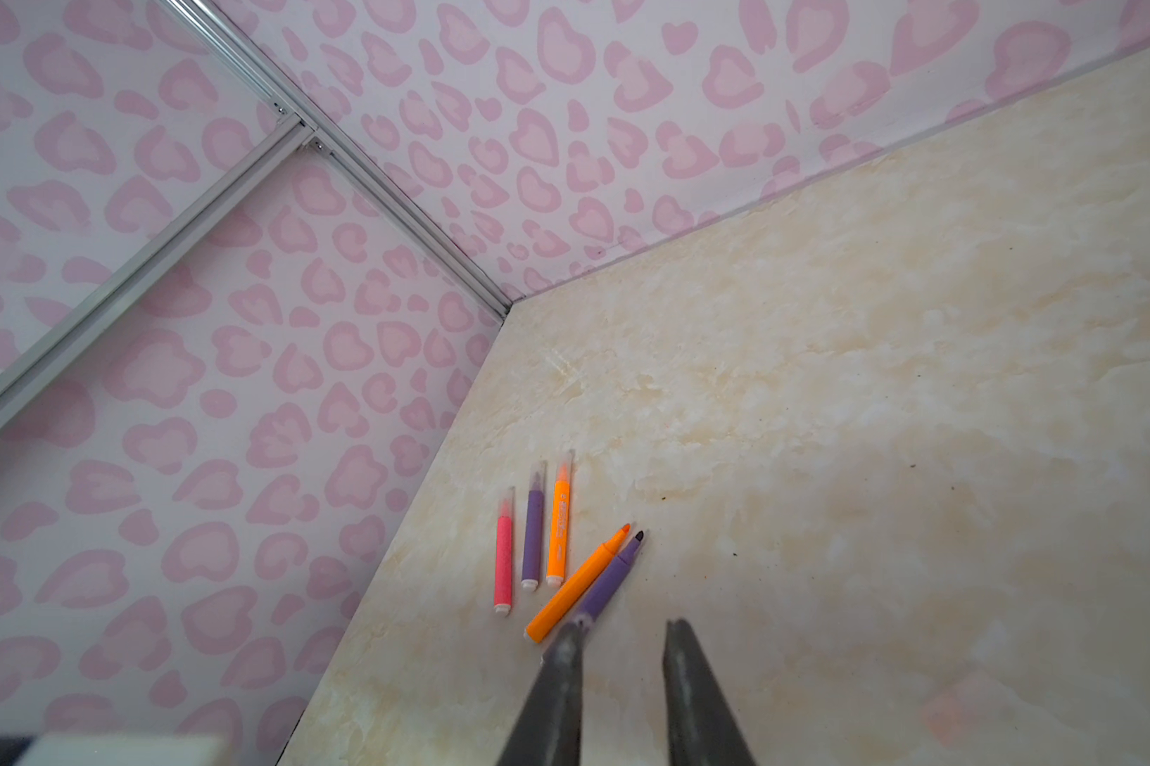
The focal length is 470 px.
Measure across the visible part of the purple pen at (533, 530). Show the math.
Physical size ≈ 13.1 cm
Edge pixels: (530, 590), (538, 466)
Apparent size = sqrt((538 - 530)^2 + (590 - 466)^2) = 124 px
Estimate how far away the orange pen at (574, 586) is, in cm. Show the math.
Physical size ≈ 11.9 cm
Edge pixels: (530, 638), (630, 524)
Apparent size = sqrt((630 - 530)^2 + (638 - 524)^2) = 152 px
Depth = focal length * physical size / apparent size = 470 * 11.9 / 152 = 36.8 cm
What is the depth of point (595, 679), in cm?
35.0
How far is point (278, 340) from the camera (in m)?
0.659
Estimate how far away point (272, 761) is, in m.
0.596
